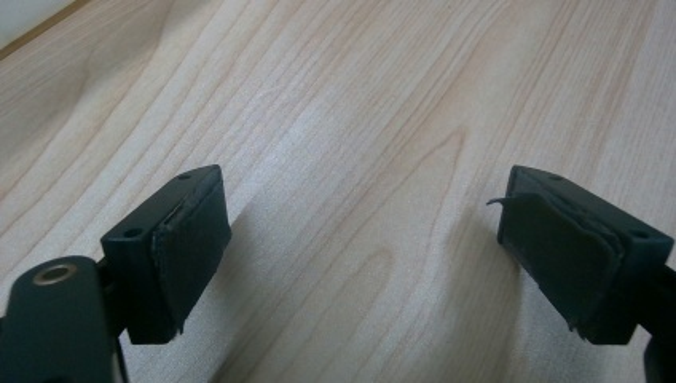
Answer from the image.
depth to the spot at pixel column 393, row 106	120 mm
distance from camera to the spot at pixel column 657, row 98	122 mm
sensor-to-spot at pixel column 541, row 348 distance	89 mm
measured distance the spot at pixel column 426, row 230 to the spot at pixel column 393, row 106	46 mm
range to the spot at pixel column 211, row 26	137 mm
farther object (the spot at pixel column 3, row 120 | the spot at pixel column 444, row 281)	the spot at pixel column 3, row 120
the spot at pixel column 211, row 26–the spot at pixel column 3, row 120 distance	78 mm
